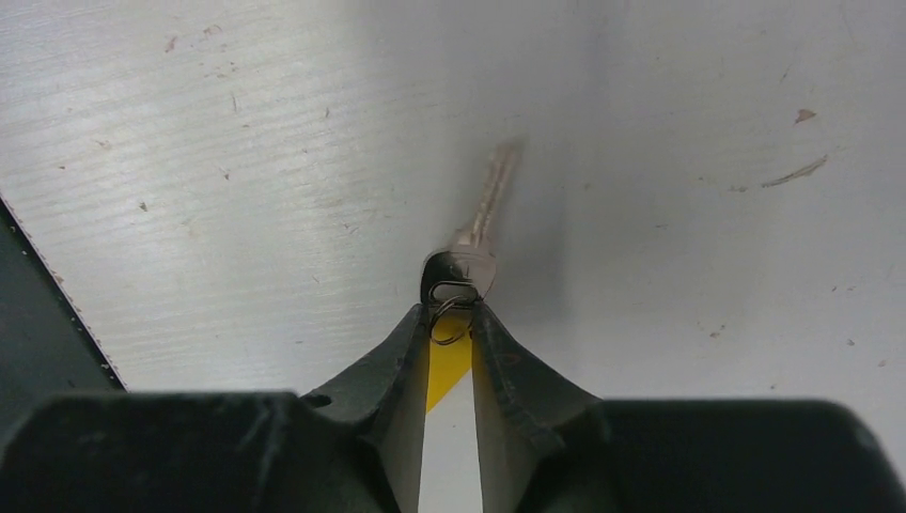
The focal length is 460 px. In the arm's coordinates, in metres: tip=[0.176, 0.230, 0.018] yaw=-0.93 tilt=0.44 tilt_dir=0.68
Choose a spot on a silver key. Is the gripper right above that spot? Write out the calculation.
Silver key: at (461, 266)
Going straight down, the gripper lands at: (449, 315)
Error right in the image ≈ 0.003 m
Error up in the image ≈ 0.016 m
Image right, in the arm's axes = (cos(yaw), sin(yaw)) = (cos(-0.93), sin(-0.93)) = (0.598, -0.802)
Image up, in the arm's axes = (-sin(yaw), cos(yaw)) = (0.802, 0.598)
Move = error right × image right + error up × image up = 0.003 × (0.598, -0.802) + 0.016 × (0.802, 0.598) = (0.015, 0.007) m
Goal = tip + move = (0.176, 0.230) + (0.015, 0.007) = (0.191, 0.237) m
Length of the move = √(0.015² + 0.007²) = 0.017 m
Lined up (within 0.02 m)? 0.017 < 0.02, so yes
